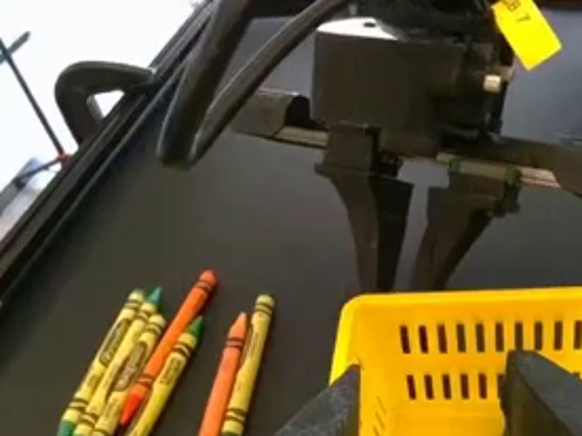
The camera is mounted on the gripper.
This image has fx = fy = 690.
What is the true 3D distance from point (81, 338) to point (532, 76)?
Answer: around 32.3 cm
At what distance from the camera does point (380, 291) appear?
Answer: around 30.1 cm
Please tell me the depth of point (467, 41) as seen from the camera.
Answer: around 23.4 cm
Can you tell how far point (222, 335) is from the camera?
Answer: around 33.5 cm
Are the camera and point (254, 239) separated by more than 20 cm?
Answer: yes
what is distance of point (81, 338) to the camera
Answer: around 35.6 cm
